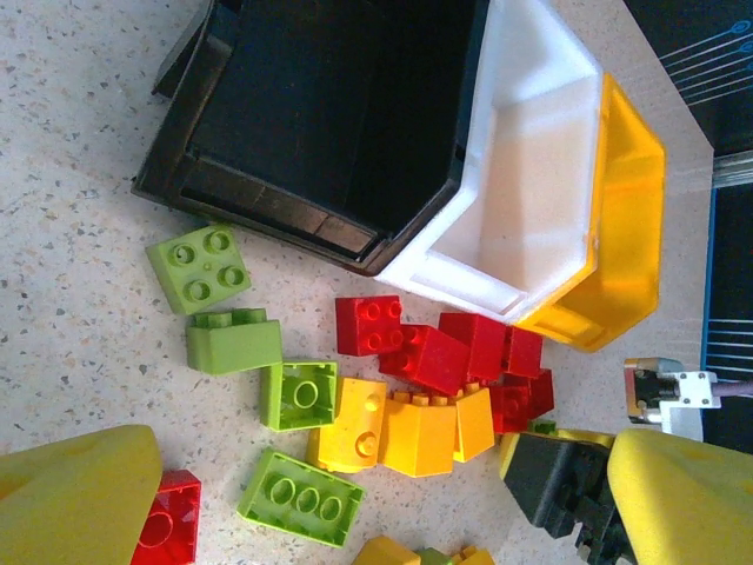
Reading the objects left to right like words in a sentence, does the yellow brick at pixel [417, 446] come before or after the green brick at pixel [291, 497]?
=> after
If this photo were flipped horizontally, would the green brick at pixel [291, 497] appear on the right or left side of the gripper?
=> right
